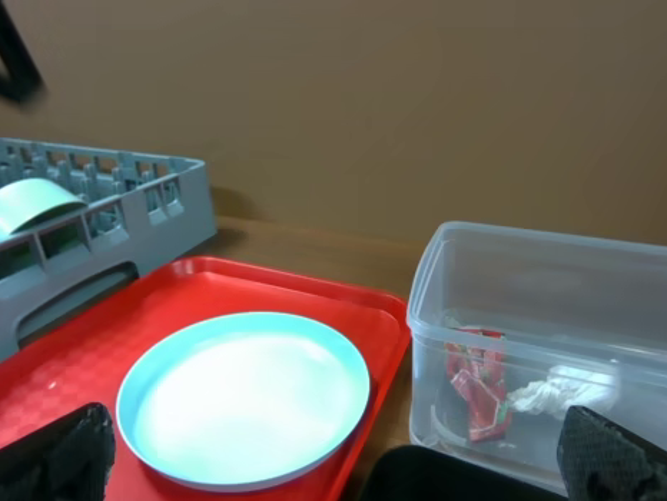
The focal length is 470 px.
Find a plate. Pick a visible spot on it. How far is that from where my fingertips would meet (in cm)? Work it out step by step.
Where the fingertips would meet: pixel (335, 426), depth ≈ 9.5 cm
Plate: pixel (244, 394), depth ≈ 36.2 cm
Ahead = object depth − fingertip depth = 36.2 − 9.5 = 26.7 cm
Right of the fingertips ≈ -7.2 cm
Down from the fingertips ≈ 7.3 cm
Distance = √(ahead² + right² + down²) = √(26.7² + (-7.2)² + 7.3²) = 28.6 cm
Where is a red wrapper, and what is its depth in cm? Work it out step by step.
Position in the image: (473, 364)
Opposite edges: (459, 392), (504, 387)
Size in the image = √((504 − 459)² + (392 − 387)²) = 45 px
True size ≈ 2.8 cm
Distance = focal length × true size ÷ size in the image = 470 × 2.8 ÷ 45 = 29.2 cm
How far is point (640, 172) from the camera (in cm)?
50.6
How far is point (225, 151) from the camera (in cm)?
67.9
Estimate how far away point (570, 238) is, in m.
0.391
